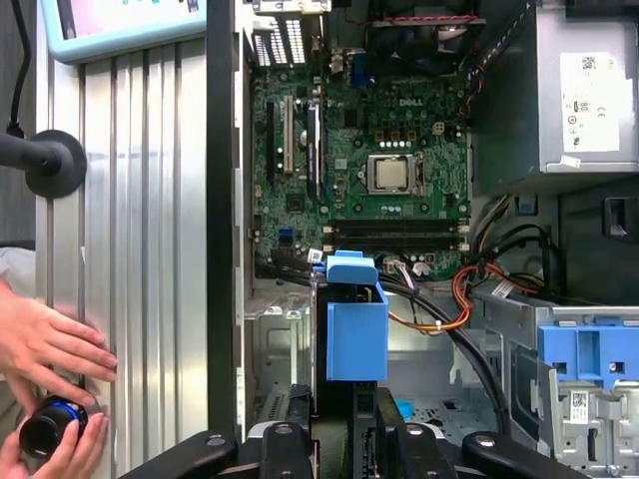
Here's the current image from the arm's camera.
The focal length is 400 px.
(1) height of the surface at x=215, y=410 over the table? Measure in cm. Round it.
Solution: It's 17 centimetres up.
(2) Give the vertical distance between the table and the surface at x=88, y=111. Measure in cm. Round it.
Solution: It's 0 centimetres up.
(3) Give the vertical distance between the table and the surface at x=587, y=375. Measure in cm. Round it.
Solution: Its height is 16 centimetres.
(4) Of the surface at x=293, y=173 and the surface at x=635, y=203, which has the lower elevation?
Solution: It's the surface at x=293, y=173.
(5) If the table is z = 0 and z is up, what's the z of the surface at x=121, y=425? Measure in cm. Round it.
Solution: Its height is 0 centimetres.
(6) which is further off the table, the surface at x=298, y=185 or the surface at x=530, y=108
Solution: It's the surface at x=530, y=108.
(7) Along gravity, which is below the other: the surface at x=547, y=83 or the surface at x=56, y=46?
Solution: It's the surface at x=56, y=46.
